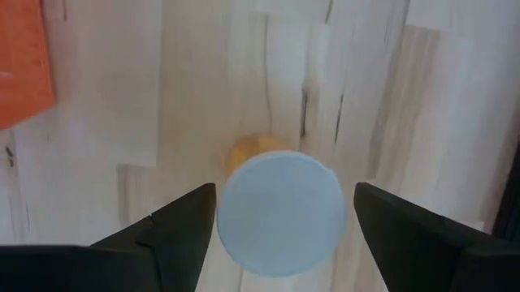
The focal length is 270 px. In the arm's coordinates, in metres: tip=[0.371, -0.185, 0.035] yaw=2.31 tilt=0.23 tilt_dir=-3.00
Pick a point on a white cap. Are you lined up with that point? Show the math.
White cap: at (282, 213)
Going straight down, the gripper lands at: (285, 192)
Offset right in the image ≈ -0.006 m
Offset up in the image ≈ 0.000 m
Image right, in the arm's axes = (cos(yaw), sin(yaw)) = (cos(2.31), sin(2.31)) = (-0.674, 0.739)
Image up, in the arm's axes = (-sin(yaw), cos(yaw)) = (-0.739, -0.674)
Move = offset right · image right + offset up · image up = -0.006 · (-0.674, 0.739) + 0.000 · (-0.739, -0.674) = (0.004, -0.004) m
New position = tip + move = (0.371, -0.185) + (0.004, -0.004) = (0.375, -0.189) m
Distance to move = √(0.004² + (-0.004)²) = 0.006 m
Lined up (within 0.02 m)? 0.006 < 0.02, so yes
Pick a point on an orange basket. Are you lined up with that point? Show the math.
Orange basket: at (26, 84)
Going straight down, the gripper lands at: (285, 192)
Offset right in the image ≈ -0.104 m
Offset up in the image ≈ 0.043 m
Image right, in the arm's axes = (cos(yaw), sin(yaw)) = (cos(2.31), sin(2.31)) = (-0.674, 0.739)
Image up, in the arm's axes = (-sin(yaw), cos(yaw)) = (-0.739, -0.674)
Move = offset right · image right + offset up · image up = -0.104 · (-0.674, 0.739) + 0.043 · (-0.739, -0.674) = (0.038, -0.106) m
New position = tip + move = (0.371, -0.185) + (0.038, -0.106) = (0.409, -0.291) m
Distance to move = √(0.038² + (-0.106)²) = 0.113 m
Lined up (within 0.02 m)? 0.113 ≥ 0.02, so no
